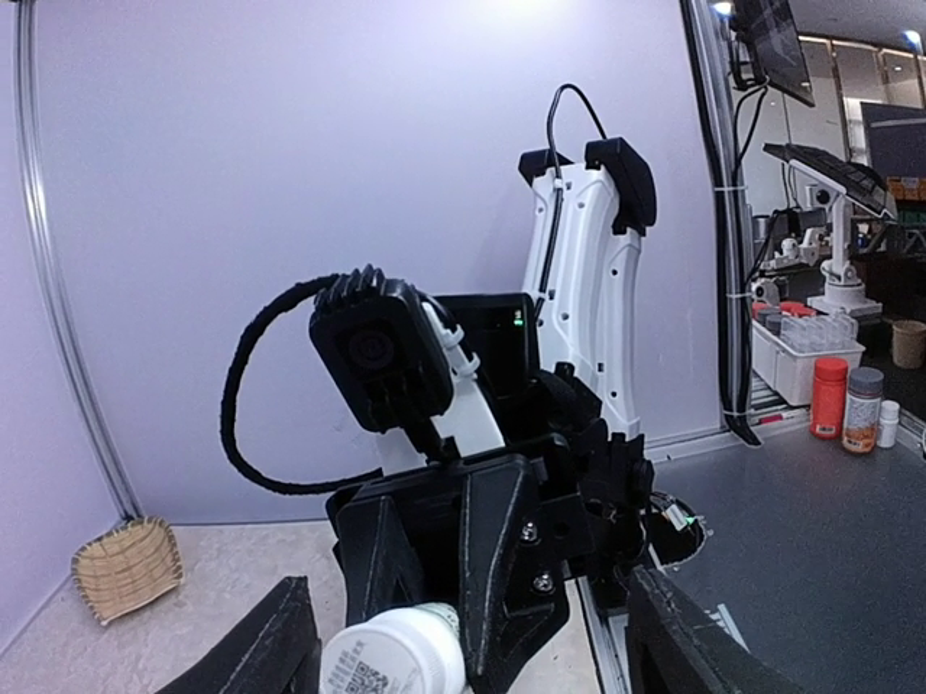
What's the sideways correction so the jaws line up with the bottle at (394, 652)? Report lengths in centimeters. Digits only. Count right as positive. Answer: -1.5
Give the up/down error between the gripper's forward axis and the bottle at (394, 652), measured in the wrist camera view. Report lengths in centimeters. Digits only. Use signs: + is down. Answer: 0.7
